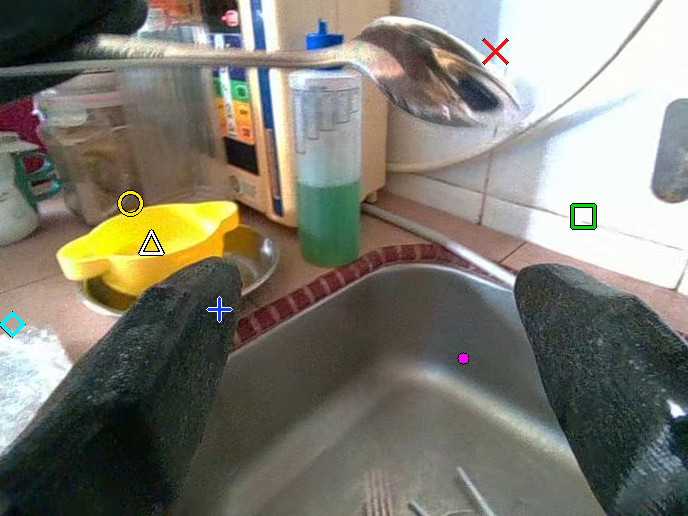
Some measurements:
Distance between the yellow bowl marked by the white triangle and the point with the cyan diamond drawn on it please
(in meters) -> 0.123
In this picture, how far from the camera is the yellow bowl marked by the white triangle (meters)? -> 0.395
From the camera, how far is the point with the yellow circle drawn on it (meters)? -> 0.482
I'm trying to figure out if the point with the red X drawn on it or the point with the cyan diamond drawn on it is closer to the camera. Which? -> point with the cyan diamond drawn on it
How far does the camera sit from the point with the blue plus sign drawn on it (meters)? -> 0.087
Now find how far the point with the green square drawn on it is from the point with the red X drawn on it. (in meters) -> 0.177
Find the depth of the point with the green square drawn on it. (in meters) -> 0.402
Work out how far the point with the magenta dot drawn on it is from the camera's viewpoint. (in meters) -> 0.444
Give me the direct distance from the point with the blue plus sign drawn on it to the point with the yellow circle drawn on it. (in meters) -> 0.454
